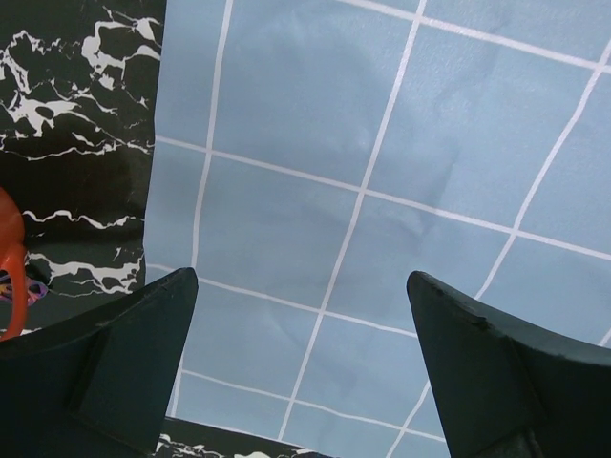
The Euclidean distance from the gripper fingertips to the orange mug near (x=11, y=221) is 18.4cm.
